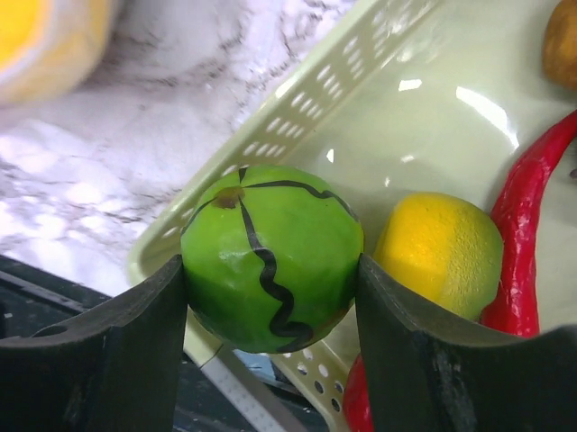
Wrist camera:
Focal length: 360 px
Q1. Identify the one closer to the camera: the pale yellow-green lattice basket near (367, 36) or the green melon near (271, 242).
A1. The green melon, by the look of it.

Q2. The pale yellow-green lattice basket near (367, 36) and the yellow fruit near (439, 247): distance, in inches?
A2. Close to 3.8 inches.

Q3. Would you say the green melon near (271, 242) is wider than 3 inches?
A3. no

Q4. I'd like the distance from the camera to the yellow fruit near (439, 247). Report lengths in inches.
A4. I'd say 6.2 inches.

